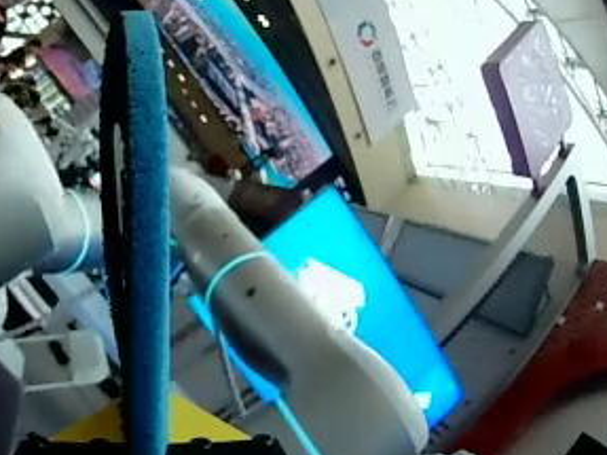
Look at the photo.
Which is the more distant of the surface at [311, 132] and the surface at [345, 5]?
Answer: The surface at [311, 132].
Which is the more distant of the surface at [504, 43] and the surface at [407, 174]?
Answer: The surface at [407, 174].
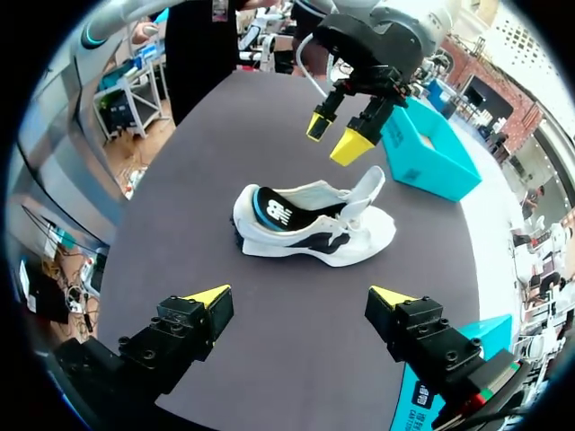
Which is the more distant of the shoe seen at [314, 225] and the surface at [183, 146]?
Answer: The surface at [183, 146].
Which is the more distant of the surface at [153, 250] and the surface at [200, 106]?
Answer: The surface at [200, 106].
